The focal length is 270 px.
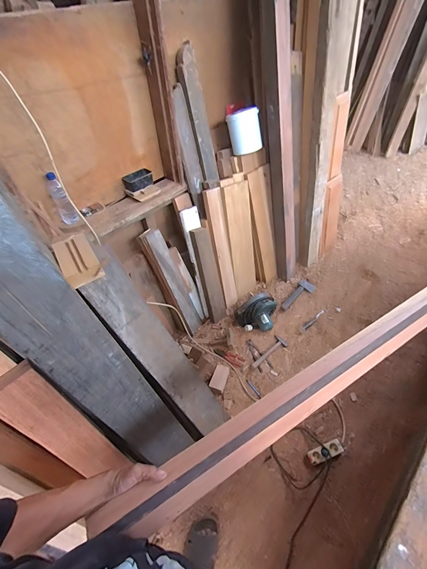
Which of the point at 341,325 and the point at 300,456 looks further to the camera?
the point at 341,325

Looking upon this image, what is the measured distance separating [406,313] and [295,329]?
2.923 feet

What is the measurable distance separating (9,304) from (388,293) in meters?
2.059

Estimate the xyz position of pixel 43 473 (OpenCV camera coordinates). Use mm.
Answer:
(-461, 511, 736)

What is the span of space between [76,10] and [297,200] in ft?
4.537

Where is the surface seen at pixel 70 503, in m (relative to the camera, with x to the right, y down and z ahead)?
(-0.252, 0.385, 0.478)

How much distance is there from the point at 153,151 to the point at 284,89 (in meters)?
0.724

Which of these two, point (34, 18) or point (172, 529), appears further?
point (172, 529)

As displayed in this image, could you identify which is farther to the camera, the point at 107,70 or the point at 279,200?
the point at 279,200

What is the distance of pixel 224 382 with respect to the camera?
146.4 cm

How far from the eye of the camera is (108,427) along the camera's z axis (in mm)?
737

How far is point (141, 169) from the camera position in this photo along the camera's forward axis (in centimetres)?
142.2

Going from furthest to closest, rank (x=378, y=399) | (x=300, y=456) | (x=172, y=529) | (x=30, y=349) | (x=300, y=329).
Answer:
(x=300, y=329)
(x=378, y=399)
(x=300, y=456)
(x=172, y=529)
(x=30, y=349)

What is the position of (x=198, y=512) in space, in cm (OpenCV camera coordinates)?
(-6.1, 93.6, 111.5)

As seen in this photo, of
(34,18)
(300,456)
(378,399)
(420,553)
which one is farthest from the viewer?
(378,399)

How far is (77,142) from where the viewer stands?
113.9 cm

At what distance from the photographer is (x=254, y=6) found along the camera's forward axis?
1381mm

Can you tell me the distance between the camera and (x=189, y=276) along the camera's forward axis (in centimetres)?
167.8

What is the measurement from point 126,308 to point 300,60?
148.2cm

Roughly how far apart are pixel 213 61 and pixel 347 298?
163.5 centimetres

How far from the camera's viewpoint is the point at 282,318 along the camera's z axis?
1743mm

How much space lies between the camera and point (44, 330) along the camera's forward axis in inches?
21.74

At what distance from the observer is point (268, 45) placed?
1.299 meters
